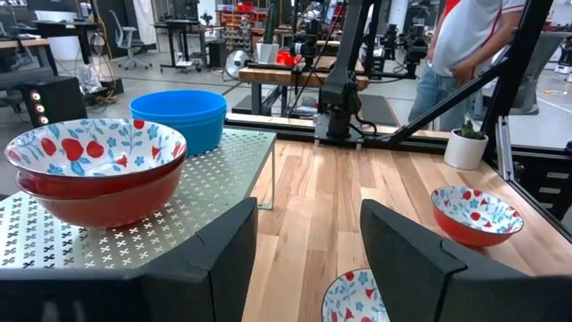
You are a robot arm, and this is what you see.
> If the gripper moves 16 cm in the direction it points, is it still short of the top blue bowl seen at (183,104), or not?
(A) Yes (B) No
A
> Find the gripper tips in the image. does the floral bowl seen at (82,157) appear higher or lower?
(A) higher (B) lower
A
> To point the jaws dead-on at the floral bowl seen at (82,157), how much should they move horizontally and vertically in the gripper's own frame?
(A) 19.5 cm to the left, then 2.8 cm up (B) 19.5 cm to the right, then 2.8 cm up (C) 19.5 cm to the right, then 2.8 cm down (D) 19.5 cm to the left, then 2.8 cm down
D
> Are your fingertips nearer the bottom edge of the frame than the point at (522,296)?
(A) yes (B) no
B
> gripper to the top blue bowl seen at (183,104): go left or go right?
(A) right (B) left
B
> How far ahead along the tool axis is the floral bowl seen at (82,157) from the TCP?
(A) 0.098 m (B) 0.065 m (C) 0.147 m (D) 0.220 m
C
